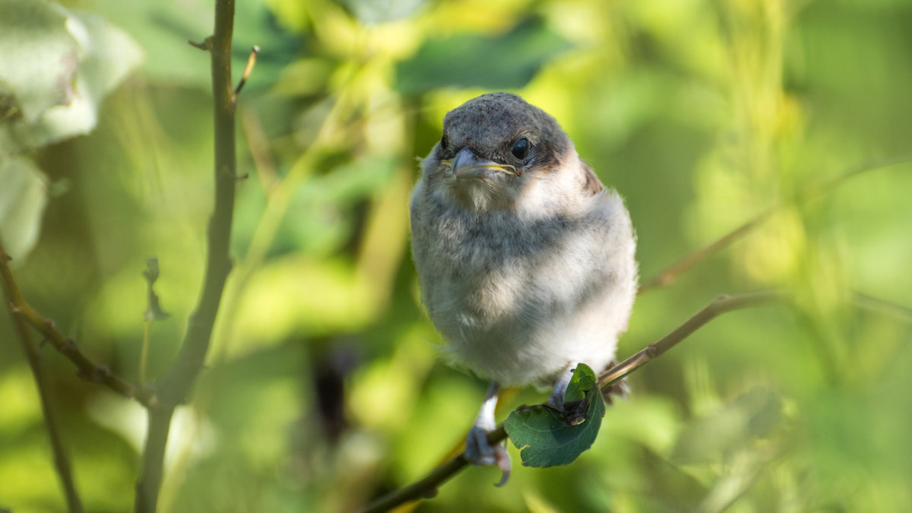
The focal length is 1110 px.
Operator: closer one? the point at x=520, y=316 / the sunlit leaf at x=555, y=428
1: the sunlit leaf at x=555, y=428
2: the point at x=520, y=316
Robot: 1
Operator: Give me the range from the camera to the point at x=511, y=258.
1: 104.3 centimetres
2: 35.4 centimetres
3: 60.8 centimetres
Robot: 2
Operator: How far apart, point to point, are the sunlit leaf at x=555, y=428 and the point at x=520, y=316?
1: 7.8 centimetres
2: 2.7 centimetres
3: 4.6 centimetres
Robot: 1
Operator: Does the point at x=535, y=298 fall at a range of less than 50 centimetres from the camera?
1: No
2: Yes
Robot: 2
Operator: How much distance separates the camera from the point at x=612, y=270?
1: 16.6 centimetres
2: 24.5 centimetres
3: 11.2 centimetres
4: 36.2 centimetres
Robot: 4
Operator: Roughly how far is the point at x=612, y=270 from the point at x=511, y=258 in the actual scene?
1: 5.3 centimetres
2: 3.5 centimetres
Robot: 2
